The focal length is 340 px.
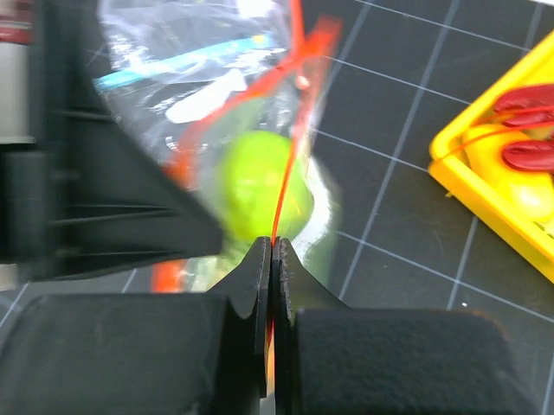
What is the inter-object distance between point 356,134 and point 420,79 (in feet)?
0.379

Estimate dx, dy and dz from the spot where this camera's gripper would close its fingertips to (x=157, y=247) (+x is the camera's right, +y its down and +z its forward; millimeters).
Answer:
(-52, 1, 5)

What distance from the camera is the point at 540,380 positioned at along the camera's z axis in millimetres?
317

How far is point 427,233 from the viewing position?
365mm

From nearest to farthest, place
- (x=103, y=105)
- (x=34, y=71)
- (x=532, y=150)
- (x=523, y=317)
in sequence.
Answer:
1. (x=34, y=71)
2. (x=103, y=105)
3. (x=532, y=150)
4. (x=523, y=317)

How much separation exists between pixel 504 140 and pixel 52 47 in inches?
14.65

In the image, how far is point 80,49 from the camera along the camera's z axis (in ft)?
0.385

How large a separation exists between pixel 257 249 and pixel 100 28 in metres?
0.498

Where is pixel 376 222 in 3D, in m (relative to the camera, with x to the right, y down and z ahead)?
(0.107, 0.017, 0.371)

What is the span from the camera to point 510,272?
34.8cm

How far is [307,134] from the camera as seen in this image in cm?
40.8

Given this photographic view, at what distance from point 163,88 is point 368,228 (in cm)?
29.6

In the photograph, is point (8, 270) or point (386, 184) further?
point (386, 184)

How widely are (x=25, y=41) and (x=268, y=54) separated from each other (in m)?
0.351

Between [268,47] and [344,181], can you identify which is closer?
[344,181]

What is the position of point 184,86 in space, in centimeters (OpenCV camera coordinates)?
(-11.5, -14.9, 41.5)

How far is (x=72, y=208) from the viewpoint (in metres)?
0.129

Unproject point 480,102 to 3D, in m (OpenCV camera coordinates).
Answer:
(0.205, -0.106, 0.340)

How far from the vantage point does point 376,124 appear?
0.408 meters

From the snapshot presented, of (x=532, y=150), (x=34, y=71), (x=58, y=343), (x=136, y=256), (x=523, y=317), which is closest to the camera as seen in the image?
(x=58, y=343)

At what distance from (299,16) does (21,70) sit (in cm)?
42.6

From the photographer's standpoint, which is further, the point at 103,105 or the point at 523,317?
the point at 523,317

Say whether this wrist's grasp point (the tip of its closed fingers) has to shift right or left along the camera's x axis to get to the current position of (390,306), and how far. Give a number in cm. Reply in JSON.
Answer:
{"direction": "right", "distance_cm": 11.7}

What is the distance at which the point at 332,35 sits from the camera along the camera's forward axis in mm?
452

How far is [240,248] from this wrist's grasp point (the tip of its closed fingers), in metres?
0.053

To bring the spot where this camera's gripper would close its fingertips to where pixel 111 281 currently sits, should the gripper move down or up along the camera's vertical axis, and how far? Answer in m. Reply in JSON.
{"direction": "down", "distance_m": 0.063}

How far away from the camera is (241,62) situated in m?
0.413
